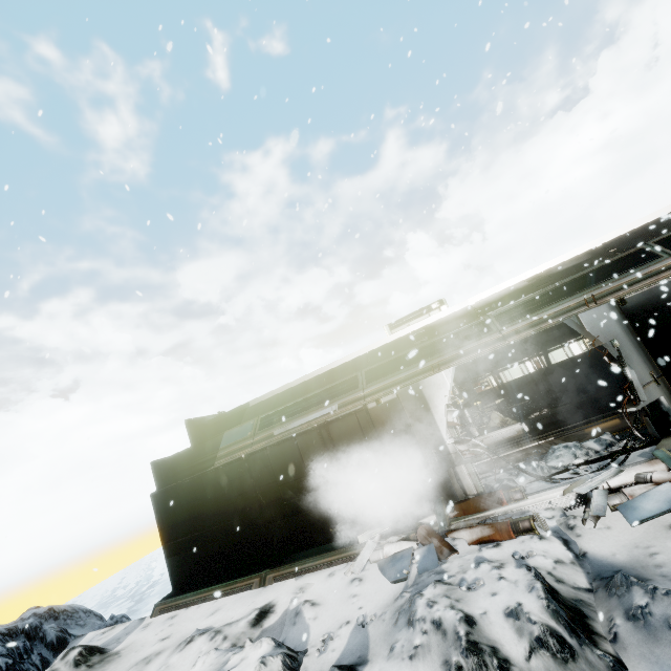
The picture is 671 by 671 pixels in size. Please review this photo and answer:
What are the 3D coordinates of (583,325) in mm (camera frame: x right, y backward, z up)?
(4535, -6137, 182)

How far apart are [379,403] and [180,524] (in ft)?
22.3

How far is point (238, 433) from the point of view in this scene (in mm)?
10320

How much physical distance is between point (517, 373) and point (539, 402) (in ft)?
4.61

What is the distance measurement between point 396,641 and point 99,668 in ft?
22.5

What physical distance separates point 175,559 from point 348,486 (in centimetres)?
576

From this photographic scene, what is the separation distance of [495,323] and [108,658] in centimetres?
1125

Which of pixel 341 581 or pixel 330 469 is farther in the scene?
pixel 330 469

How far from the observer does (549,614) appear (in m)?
3.52

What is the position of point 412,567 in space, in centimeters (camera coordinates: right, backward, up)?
(137, -595, -412)

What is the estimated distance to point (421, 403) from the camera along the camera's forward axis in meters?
7.39

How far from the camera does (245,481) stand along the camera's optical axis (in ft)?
29.6

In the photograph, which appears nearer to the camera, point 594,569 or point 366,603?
point 594,569

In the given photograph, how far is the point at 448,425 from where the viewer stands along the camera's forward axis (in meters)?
7.18

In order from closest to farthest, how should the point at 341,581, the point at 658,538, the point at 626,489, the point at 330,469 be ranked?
1. the point at 658,538
2. the point at 626,489
3. the point at 341,581
4. the point at 330,469

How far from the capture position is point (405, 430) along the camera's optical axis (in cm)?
794

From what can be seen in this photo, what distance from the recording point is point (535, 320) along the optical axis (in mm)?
7551

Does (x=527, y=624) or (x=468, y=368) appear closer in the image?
(x=527, y=624)

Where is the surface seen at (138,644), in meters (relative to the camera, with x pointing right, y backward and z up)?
(-4.34, -7.40, -6.81)

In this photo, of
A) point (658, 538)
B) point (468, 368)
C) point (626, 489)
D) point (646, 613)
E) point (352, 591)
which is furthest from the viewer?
point (468, 368)

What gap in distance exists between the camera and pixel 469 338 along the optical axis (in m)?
13.0

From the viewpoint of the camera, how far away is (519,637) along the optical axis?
348 cm

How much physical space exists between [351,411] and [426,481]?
2.30m
